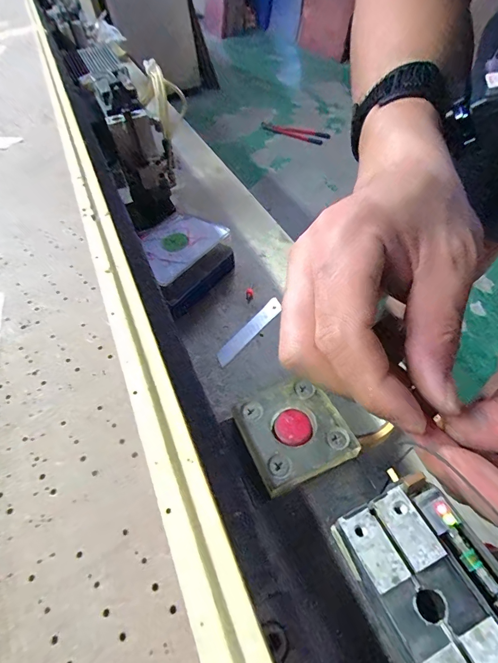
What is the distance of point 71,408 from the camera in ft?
0.431

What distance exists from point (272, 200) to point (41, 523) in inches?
71.08

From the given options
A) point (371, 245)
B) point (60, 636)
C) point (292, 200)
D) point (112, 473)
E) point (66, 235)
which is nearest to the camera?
point (60, 636)

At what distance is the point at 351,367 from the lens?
136mm

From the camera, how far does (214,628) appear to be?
0.291 ft

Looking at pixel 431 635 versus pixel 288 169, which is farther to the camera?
pixel 288 169

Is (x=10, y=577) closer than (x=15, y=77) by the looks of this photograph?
Yes

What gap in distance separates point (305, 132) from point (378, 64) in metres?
1.947

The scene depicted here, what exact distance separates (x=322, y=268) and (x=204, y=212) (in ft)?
1.394

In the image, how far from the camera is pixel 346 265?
0.140 metres

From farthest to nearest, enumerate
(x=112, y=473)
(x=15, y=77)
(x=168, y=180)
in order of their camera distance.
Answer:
1. (x=15, y=77)
2. (x=168, y=180)
3. (x=112, y=473)

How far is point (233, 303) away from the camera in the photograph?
404mm

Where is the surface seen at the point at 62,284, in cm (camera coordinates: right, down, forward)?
(-8.9, -2.3, 17.5)

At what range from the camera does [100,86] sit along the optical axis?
0.413 m

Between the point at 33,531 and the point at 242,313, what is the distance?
301mm

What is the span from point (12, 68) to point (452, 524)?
2.423 feet

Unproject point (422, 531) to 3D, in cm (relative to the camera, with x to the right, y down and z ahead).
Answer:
(5.4, 6.2, 11.3)

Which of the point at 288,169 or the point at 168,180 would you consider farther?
the point at 288,169

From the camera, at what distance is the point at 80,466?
11.7 centimetres

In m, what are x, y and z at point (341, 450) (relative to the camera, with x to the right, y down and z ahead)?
(0.036, 0.047, 0.145)

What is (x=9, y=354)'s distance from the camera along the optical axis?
0.150m

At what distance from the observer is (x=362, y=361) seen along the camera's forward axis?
134mm
